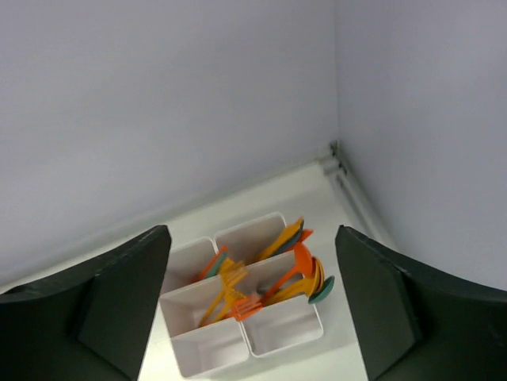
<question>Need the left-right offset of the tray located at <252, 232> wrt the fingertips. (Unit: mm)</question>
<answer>1 mm right</answer>
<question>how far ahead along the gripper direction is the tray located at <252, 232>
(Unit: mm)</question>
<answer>approx. 154 mm</answer>
